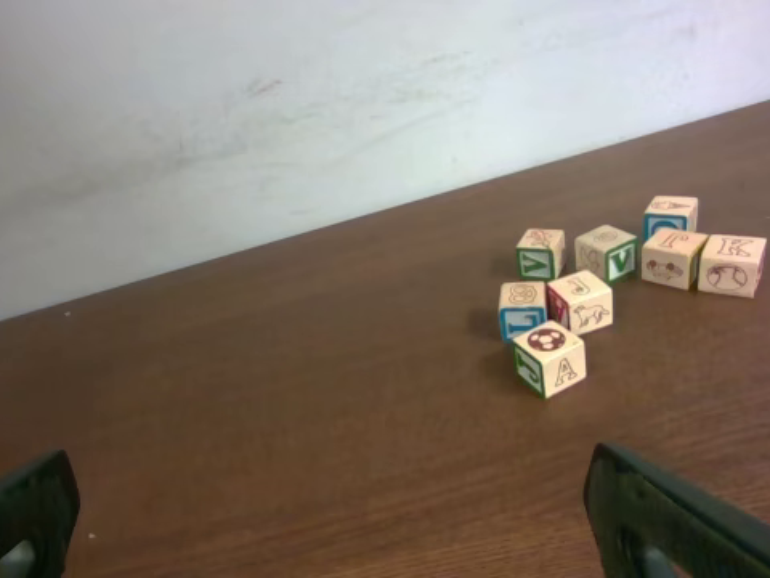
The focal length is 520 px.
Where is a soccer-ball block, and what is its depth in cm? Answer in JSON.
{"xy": [549, 347], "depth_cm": 30.8}
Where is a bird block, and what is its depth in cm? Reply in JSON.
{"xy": [581, 307], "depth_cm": 34.0}
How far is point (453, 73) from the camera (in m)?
0.558
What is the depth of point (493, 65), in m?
0.556
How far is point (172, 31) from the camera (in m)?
0.527
